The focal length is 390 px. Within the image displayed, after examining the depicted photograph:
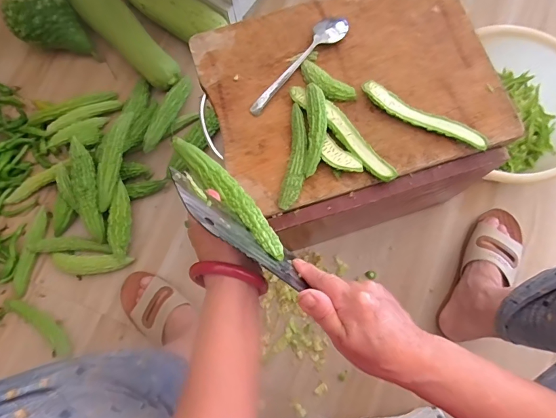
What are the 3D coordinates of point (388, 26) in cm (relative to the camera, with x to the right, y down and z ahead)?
(15.9, -26.3, 56.5)

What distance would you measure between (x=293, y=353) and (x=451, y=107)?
1.541 feet

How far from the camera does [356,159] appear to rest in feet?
1.657

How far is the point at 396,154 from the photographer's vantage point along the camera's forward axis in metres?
0.518

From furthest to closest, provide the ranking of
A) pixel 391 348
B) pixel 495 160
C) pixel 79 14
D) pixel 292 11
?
pixel 79 14, pixel 292 11, pixel 495 160, pixel 391 348

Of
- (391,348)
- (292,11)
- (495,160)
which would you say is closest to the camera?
(391,348)

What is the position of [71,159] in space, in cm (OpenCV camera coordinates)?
(-37.1, -9.0, 70.3)

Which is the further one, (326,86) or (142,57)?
(142,57)

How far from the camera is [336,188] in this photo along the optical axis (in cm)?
51.4

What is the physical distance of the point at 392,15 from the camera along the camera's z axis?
56.8cm

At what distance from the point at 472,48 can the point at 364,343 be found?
45.1cm

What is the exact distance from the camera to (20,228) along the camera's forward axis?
2.540 feet

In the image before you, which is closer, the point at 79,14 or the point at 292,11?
the point at 292,11

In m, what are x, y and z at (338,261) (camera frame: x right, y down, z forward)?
(0.111, 0.097, 0.725)

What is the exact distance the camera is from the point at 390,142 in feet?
1.731

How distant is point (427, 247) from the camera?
0.730 meters

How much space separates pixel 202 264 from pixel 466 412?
24.8 centimetres

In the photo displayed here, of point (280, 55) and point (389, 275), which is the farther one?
point (389, 275)

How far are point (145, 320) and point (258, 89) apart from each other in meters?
0.429

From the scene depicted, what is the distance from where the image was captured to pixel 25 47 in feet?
2.849

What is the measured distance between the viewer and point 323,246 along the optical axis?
0.748m

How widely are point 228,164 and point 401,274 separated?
1.300 feet

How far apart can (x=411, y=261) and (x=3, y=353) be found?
0.774 m
